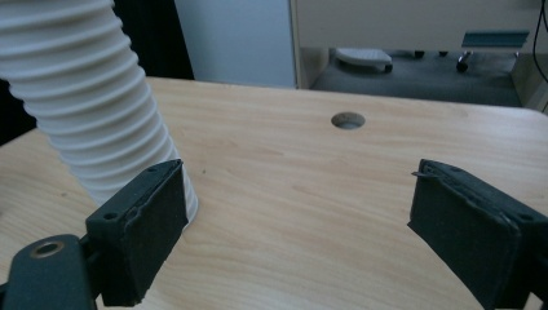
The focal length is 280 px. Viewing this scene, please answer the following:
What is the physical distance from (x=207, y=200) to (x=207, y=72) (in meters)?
1.746

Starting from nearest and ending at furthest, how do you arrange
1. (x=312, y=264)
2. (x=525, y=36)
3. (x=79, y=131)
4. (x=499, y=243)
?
(x=499, y=243) → (x=79, y=131) → (x=312, y=264) → (x=525, y=36)

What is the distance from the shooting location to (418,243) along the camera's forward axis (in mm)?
249

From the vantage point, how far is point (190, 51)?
185.6cm

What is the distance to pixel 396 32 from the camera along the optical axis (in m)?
1.310

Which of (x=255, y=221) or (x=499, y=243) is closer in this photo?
(x=499, y=243)

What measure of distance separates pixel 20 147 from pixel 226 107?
362 mm

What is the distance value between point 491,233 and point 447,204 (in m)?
0.014

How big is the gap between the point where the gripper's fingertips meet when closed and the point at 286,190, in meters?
0.212

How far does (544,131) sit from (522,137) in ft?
0.106

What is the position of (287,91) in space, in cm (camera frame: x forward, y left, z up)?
(52.2, -2.6, 11.8)

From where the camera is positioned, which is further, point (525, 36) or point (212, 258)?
point (525, 36)

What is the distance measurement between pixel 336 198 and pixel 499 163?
19.0 centimetres

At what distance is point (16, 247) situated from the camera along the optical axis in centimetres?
30.8

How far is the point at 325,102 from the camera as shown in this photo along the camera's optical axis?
0.470m

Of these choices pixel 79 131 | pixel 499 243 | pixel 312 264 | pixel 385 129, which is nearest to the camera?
pixel 499 243

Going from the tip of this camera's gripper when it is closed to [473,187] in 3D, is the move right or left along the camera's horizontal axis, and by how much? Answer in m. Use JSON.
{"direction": "right", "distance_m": 0.043}

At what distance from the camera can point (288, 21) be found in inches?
57.67

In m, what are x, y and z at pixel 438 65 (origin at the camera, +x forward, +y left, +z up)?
(1.833, -1.087, 0.589)

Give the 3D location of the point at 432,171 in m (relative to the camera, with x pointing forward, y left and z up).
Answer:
(0.085, -0.048, -0.005)

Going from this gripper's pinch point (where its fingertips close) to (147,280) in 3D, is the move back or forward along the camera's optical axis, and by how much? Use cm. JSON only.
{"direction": "back", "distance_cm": 4.0}

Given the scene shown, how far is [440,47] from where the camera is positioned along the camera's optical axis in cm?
126.6

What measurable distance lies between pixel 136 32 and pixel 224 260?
1421 millimetres

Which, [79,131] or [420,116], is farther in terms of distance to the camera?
[420,116]

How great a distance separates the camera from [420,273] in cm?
22.8

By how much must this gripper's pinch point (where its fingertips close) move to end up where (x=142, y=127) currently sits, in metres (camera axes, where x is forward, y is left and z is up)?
(0.109, 0.112, 0.028)

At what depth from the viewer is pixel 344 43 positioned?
144.5cm
